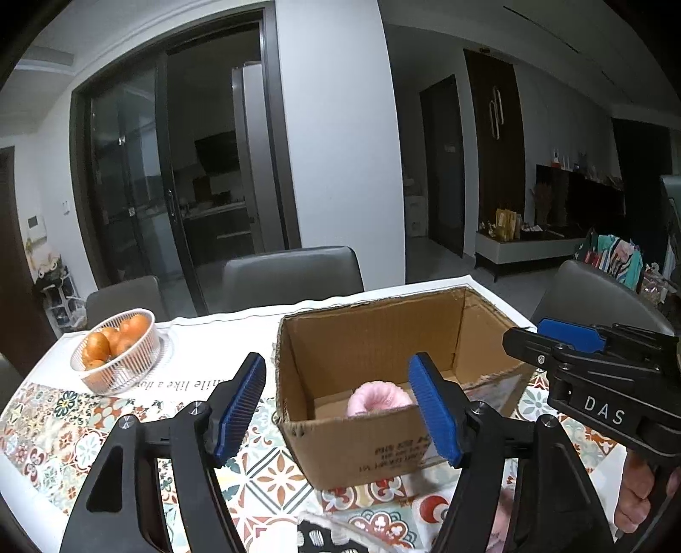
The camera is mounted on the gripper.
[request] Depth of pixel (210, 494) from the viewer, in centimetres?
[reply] 4 centimetres
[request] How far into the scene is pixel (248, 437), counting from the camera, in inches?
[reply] 12 inches
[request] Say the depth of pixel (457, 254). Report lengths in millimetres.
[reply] 2821 millimetres
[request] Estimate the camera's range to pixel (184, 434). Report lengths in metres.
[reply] 0.06 metres
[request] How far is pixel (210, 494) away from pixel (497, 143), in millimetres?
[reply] 2852 millimetres
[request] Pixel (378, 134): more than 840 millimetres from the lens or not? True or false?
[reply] true
